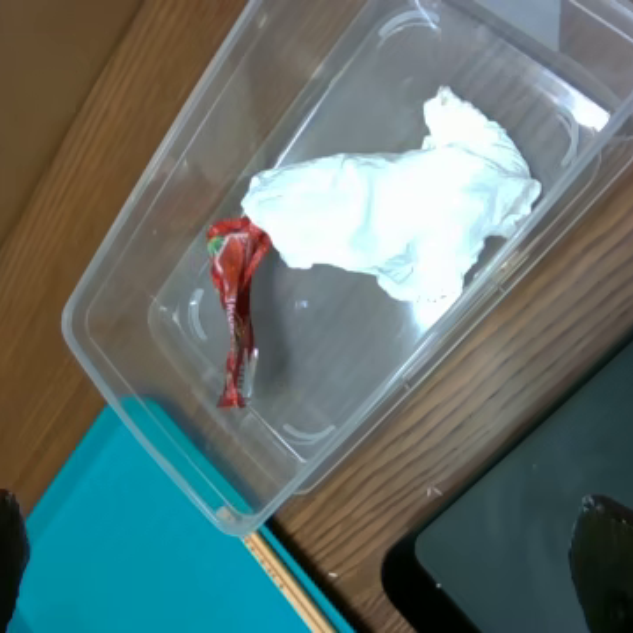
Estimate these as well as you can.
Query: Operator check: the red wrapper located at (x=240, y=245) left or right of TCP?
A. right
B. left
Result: B.
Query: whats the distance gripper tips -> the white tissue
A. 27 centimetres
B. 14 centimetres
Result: A.
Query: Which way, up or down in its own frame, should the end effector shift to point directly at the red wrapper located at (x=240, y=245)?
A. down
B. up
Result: A.
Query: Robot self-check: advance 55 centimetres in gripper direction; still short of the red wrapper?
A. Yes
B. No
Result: B.
